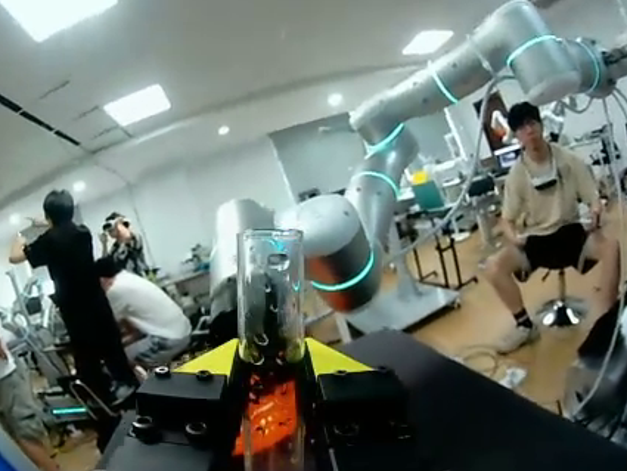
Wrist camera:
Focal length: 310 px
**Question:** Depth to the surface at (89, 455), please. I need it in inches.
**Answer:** About 50.4in.

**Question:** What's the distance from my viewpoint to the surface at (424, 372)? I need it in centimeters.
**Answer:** About 49.8cm.

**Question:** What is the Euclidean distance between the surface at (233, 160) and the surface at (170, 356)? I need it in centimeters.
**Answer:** About 385.4cm.

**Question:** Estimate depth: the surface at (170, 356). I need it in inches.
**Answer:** About 72.6in.

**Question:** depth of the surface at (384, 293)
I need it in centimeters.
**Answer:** About 287.5cm.

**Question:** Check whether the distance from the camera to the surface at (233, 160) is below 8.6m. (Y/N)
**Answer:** Y.

